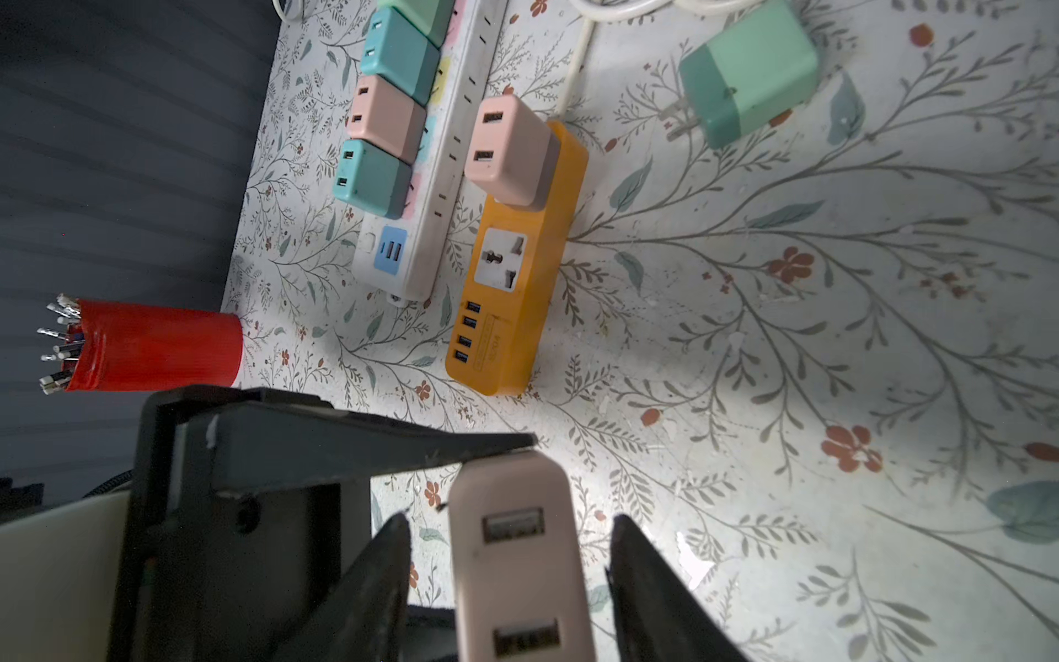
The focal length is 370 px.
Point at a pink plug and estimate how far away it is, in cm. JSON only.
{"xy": [510, 151], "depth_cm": 18.1}
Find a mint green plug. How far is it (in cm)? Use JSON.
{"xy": [751, 95], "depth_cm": 16.5}
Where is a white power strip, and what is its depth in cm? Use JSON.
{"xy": [452, 143], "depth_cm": 28.5}
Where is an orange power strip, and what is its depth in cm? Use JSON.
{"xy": [516, 286], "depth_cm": 22.4}
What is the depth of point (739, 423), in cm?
17.7
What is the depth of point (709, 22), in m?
0.204
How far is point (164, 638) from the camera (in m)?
0.082
